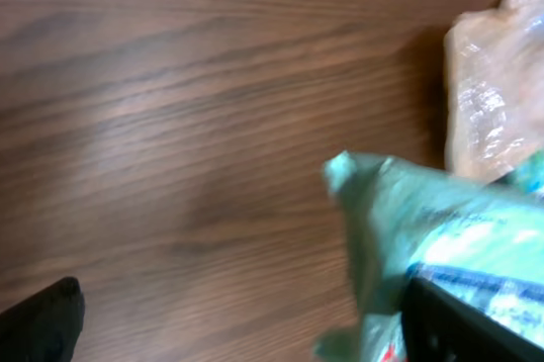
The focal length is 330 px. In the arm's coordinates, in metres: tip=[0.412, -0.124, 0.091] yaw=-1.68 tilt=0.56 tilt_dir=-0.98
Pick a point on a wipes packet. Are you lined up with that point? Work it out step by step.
Wipes packet: pixel (433, 219)
Spot straight below the gripper: (151, 223)
Gap right in the picture ≈ 0.051 m
Gap up in the picture ≈ 0.024 m
Picture right, in the arm's axes = (cos(yaw), sin(yaw)) = (cos(-1.68), sin(-1.68)) = (-0.109, -0.994)
Picture up, in the arm's axes = (-sin(yaw), cos(yaw)) = (0.994, -0.109)
Move = gap right × picture right + gap up × picture up = 0.051 × (-0.109, -0.994) + 0.024 × (0.994, -0.109) = (0.018, -0.053) m
Goal = tip + move = (0.412, -0.124) + (0.018, -0.053) = (0.430, -0.177) m
Length of the move = √(0.018² + (-0.053)²) = 0.056 m
Lined up (within 0.02 m)? 0.056 ≥ 0.02, so no
